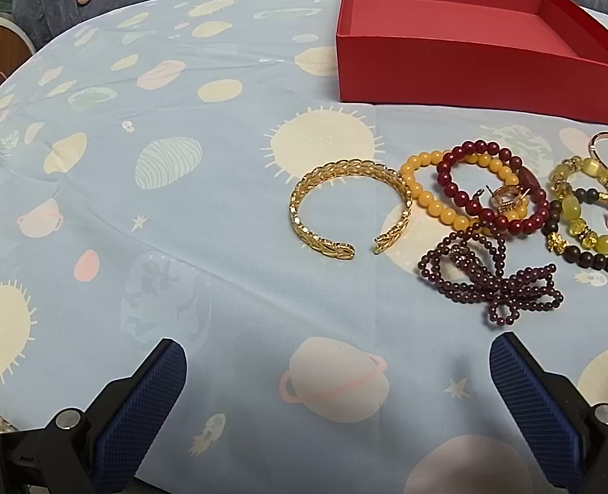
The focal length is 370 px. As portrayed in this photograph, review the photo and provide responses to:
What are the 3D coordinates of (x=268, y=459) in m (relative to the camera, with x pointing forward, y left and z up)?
(0.118, 0.014, -0.076)

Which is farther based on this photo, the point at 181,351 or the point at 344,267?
the point at 344,267

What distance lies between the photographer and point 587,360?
0.118 m

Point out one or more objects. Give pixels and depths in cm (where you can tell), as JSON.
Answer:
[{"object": "planet-print sheet", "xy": [122, 211], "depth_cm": 19.6}, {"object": "open gold cuff", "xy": [348, 208], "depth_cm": 18.0}, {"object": "tangled purple bead strand", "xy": [491, 274]}, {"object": "dark red bead bracelet", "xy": [491, 186]}, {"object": "yellow bead bracelet", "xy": [425, 193]}]

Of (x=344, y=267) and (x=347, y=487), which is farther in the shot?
(x=344, y=267)

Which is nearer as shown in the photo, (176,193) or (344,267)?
(344,267)

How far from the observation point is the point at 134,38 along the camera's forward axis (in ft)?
1.206

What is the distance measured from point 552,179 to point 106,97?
1.155ft

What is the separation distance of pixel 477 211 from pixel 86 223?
0.698 feet

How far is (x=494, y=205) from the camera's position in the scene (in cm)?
16.2

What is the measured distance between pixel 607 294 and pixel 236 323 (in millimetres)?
170

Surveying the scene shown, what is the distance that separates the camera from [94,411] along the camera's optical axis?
0.240 ft

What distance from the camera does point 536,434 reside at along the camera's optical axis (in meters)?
0.073

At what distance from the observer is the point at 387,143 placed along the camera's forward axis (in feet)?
0.671

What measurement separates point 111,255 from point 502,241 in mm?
190

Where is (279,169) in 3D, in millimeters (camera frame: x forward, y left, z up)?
(201, 14, 42)

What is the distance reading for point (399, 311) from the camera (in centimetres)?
14.7

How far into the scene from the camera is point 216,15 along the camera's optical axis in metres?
0.375
